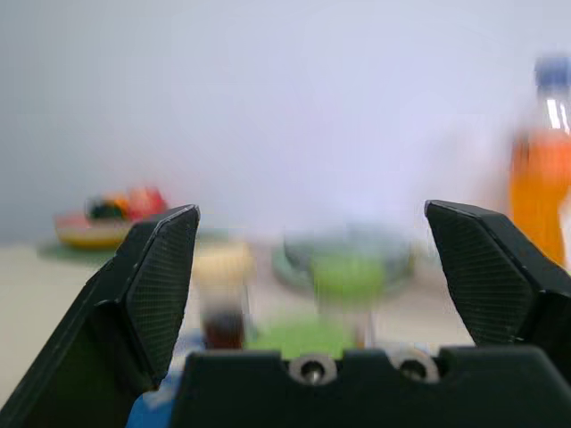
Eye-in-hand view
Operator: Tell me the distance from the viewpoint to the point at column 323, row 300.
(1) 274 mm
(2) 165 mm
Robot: 2
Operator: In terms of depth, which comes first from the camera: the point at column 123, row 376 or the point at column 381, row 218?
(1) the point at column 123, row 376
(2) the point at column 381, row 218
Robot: 1
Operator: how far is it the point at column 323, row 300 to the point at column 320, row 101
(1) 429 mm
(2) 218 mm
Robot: 1
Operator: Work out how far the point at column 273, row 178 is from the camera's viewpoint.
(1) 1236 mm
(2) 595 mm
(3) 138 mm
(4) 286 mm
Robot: 2
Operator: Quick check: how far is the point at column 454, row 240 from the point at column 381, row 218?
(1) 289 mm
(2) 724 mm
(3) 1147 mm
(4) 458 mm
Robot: 4
